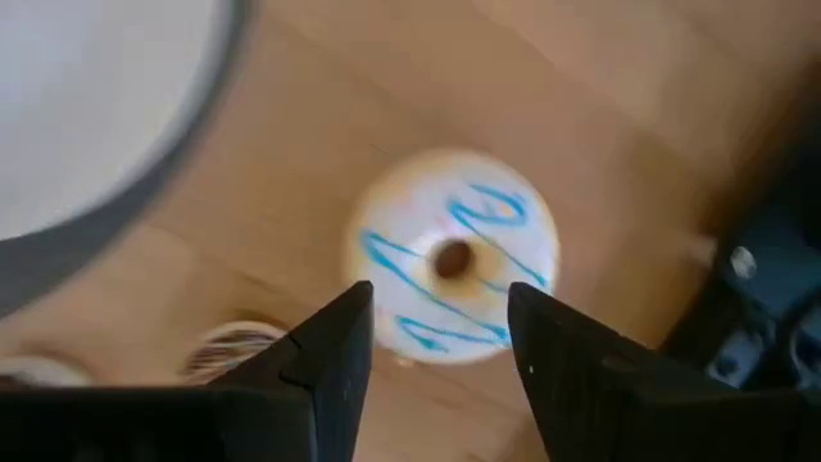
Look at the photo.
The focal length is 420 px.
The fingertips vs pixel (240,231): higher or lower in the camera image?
lower
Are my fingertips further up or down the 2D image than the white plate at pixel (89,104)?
down
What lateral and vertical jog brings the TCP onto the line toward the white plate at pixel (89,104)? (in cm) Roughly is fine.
left 12 cm / up 5 cm
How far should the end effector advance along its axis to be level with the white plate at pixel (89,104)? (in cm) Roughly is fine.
5 cm
